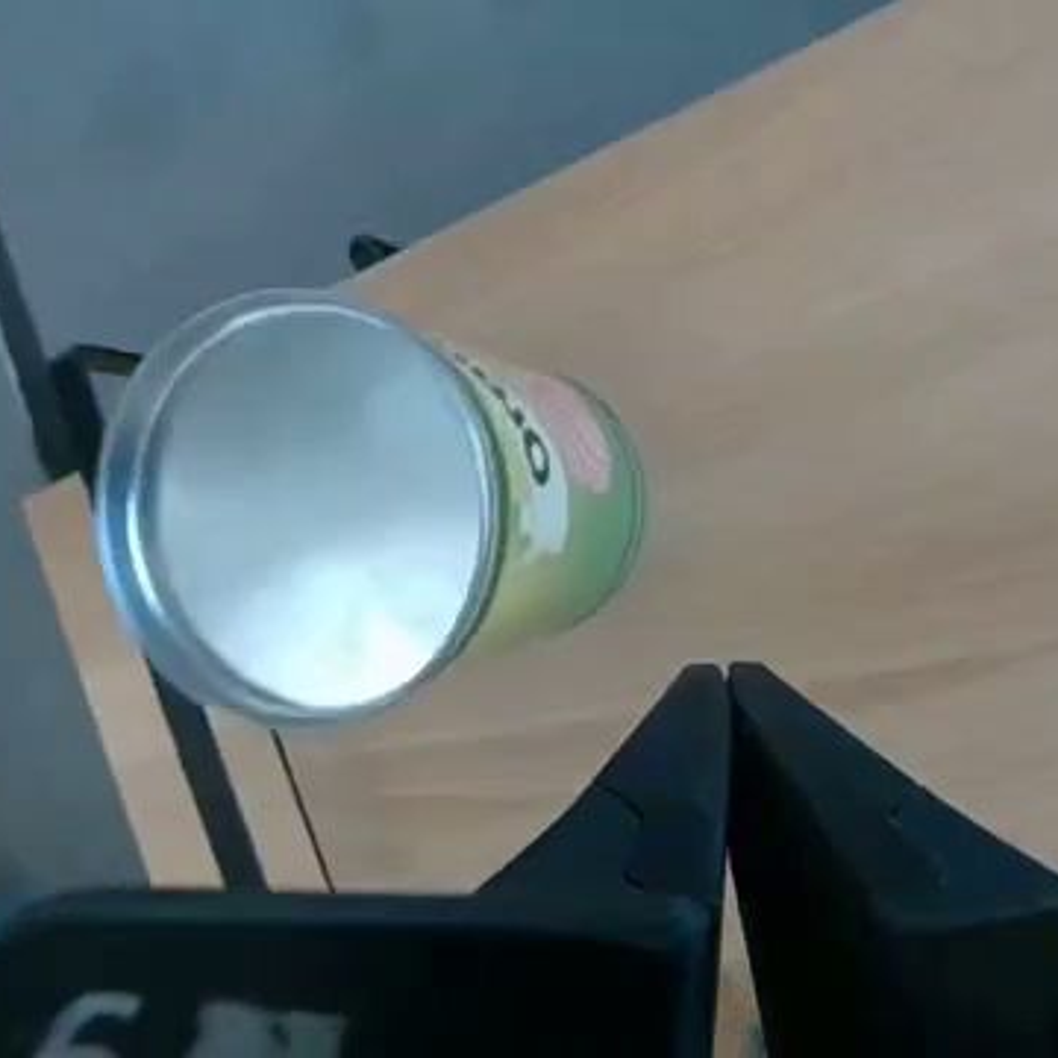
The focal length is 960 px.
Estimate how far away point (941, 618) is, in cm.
21.6
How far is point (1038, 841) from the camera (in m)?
0.213
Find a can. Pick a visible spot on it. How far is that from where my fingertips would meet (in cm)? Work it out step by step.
Where the fingertips would meet: pixel (716, 705), depth ≈ 11.0 cm
Can: pixel (368, 518), depth ≈ 14.6 cm
Ahead = object depth - fingertip depth = 14.6 - 11.0 = 3.6 cm
Right of the fingertips ≈ -5.0 cm
Down from the fingertips ≈ -2.2 cm
Straight-line distance = √(ahead² + right² + down²) = √(3.6² + (-5.0)² + (-2.2)²) = 6.5 cm
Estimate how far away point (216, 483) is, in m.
0.152
